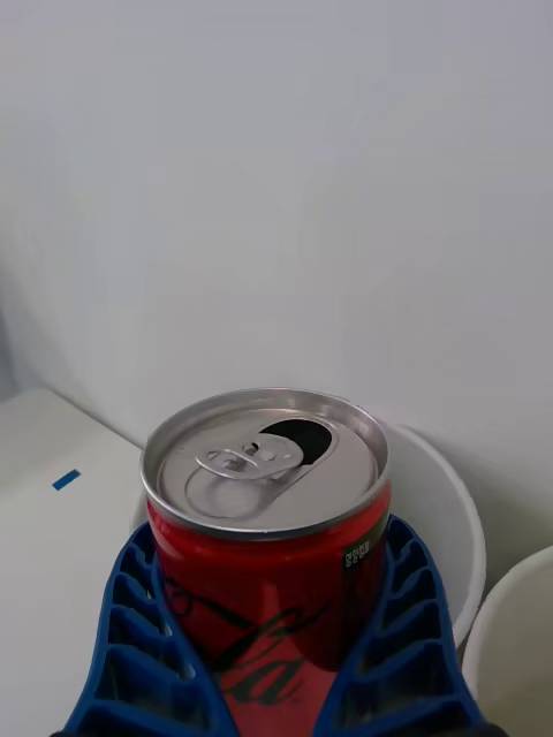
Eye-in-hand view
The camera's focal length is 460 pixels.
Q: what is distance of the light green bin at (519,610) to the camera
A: About 9.0 inches.
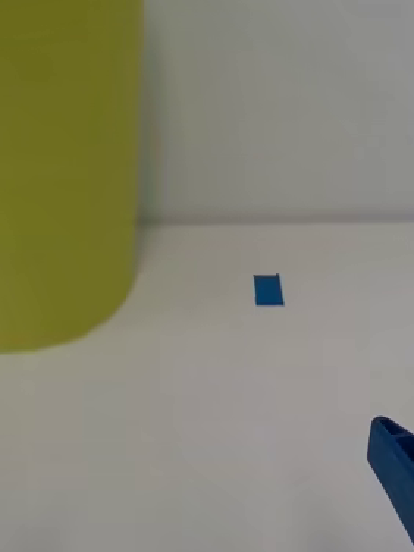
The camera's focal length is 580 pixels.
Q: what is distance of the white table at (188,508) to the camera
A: About 10.2 inches.
